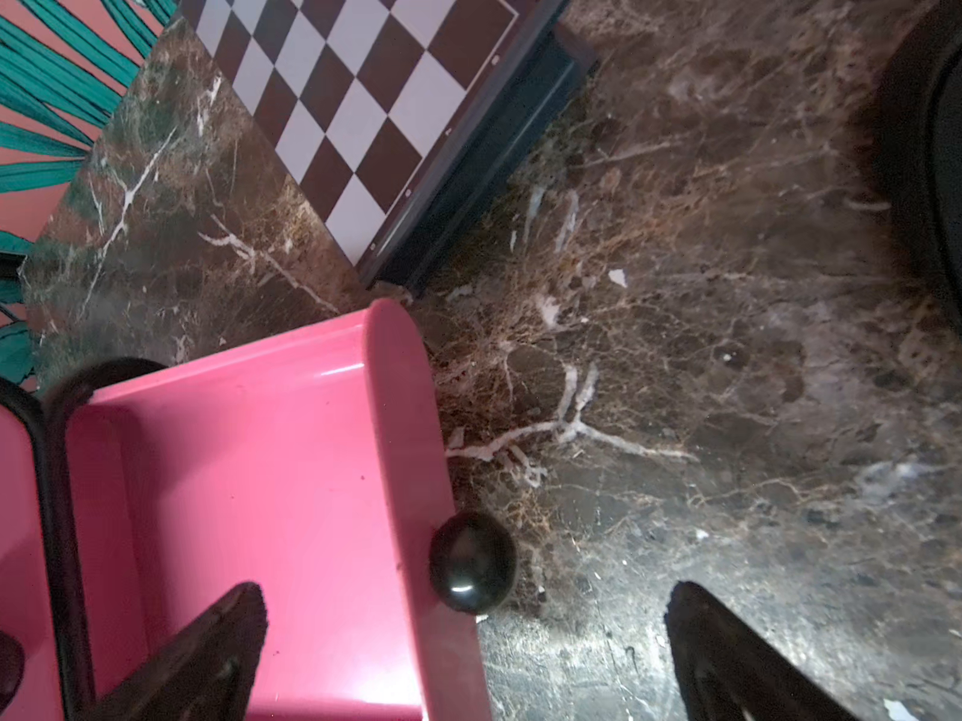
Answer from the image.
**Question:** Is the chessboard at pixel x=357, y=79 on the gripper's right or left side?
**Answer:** Left for the chessboard at pixel x=357, y=79.

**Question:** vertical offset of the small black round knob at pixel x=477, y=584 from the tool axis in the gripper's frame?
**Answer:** The gripper should go 2.7 cm down.

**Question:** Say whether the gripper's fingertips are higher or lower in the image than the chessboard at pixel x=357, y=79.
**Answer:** In the image, the gripper's fingertips appear lower than the chessboard at pixel x=357, y=79.

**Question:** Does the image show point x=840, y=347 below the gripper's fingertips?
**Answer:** No.

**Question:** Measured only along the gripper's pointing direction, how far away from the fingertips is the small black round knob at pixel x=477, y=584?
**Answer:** Around 2.5 cm forward.

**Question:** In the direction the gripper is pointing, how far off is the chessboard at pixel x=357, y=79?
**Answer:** 15.3 cm along the approach axis.

